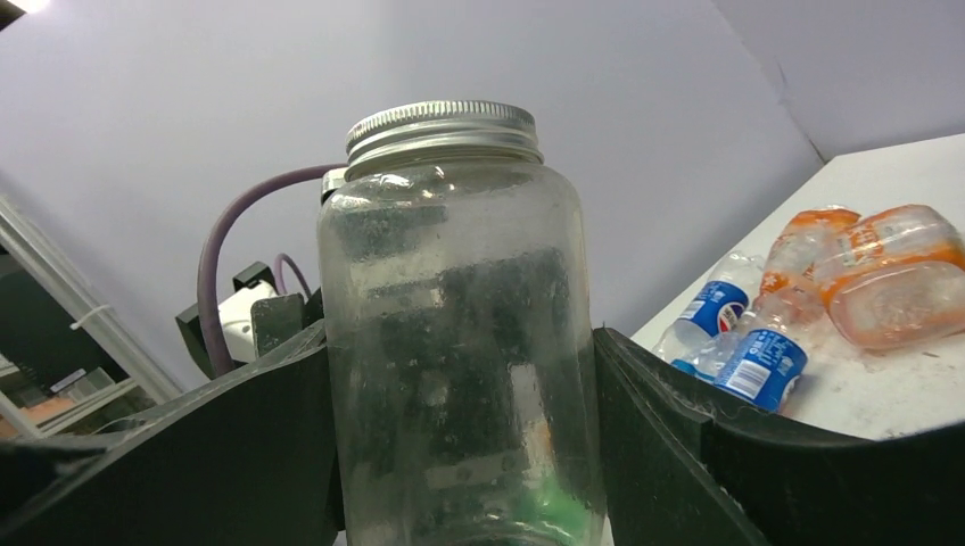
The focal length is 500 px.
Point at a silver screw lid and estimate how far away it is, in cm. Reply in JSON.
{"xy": [434, 124], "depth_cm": 10.9}
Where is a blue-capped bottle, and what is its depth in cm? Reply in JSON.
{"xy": [761, 370], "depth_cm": 44.2}
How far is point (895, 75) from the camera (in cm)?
64.6
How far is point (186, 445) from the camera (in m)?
0.07
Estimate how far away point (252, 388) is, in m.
0.09
